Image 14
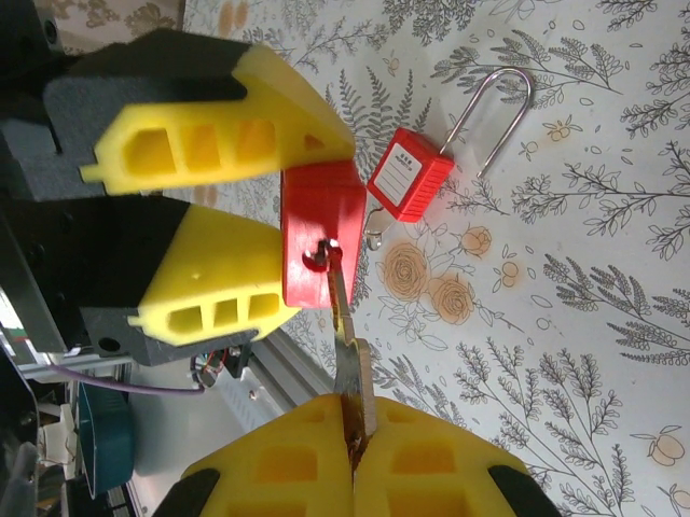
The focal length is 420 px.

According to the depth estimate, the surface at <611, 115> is 0.187 m from the camera.
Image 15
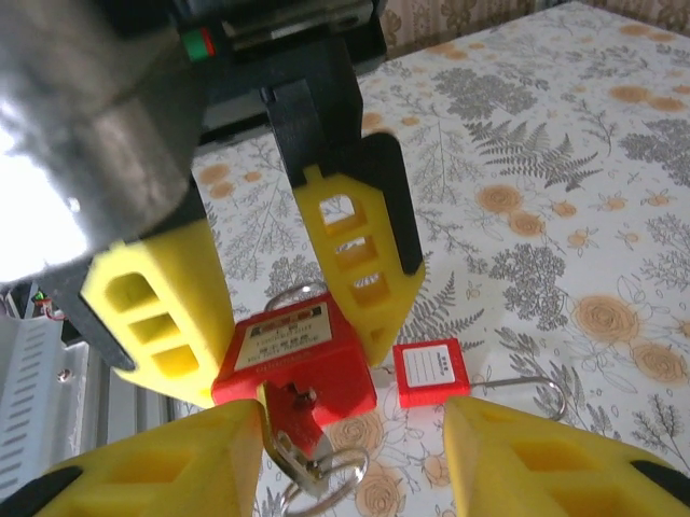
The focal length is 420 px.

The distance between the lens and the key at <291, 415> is 0.098 m.
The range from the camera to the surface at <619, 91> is 0.486 m.
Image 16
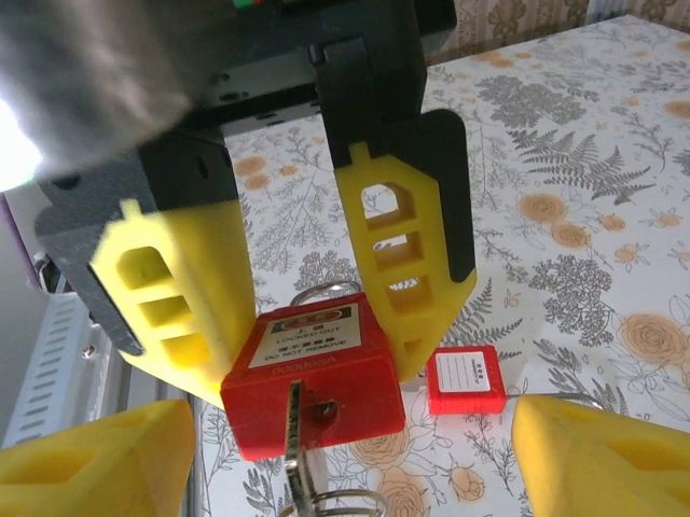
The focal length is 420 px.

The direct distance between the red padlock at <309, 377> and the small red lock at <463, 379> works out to 0.192 m.
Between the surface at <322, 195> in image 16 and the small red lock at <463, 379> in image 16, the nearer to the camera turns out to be the small red lock at <463, 379> in image 16.
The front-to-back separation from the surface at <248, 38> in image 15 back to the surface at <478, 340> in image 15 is 0.220 m.
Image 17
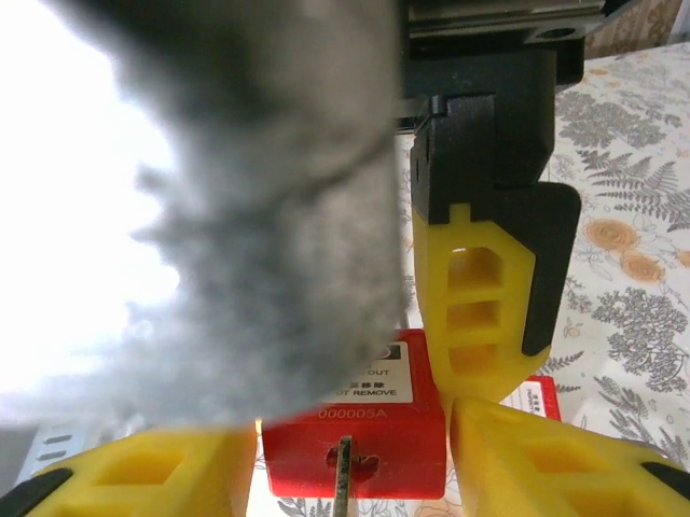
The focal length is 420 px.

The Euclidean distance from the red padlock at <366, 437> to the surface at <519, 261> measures 0.046 m.
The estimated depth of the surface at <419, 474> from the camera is 0.087 m.
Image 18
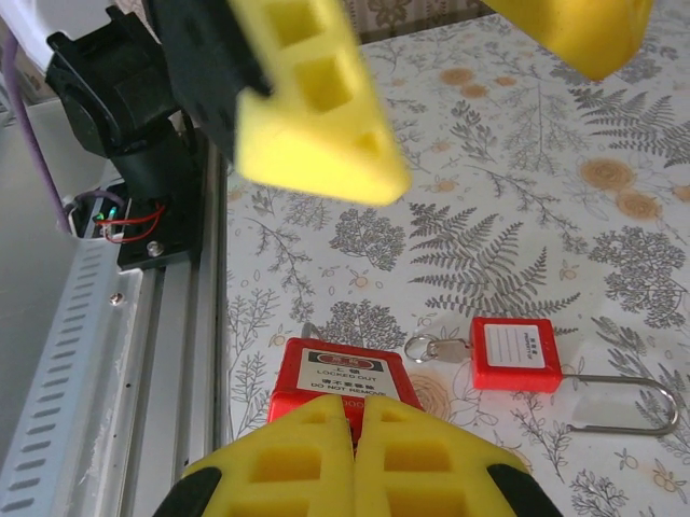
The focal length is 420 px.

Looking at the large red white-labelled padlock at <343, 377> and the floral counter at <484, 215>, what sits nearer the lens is the large red white-labelled padlock.
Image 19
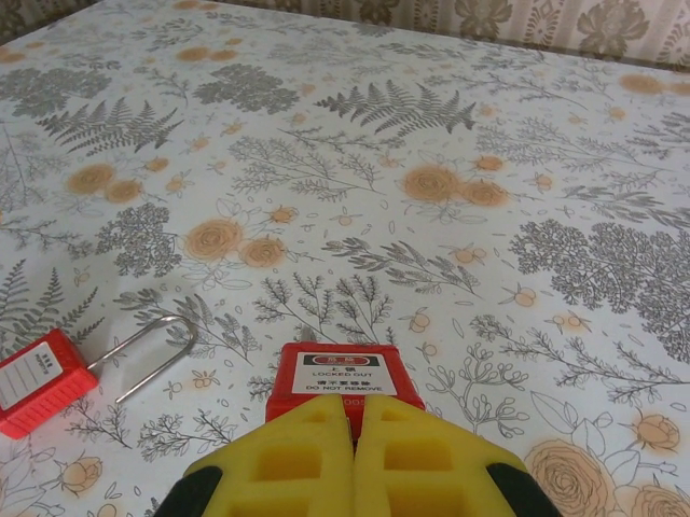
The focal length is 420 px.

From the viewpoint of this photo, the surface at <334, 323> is 0.258 m away.
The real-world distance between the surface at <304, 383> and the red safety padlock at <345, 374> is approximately 0.014 m.
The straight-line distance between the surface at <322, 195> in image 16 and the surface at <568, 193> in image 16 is 0.240 m.
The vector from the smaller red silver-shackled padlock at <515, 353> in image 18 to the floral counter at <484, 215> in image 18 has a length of 0.133 m.
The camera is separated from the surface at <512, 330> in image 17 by 0.085 m.
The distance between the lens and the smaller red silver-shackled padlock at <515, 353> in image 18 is 0.234 m.
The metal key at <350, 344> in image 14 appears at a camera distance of 0.085 m.
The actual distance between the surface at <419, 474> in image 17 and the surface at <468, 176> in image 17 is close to 0.061 m.
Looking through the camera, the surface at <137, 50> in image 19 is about 0.533 m away.
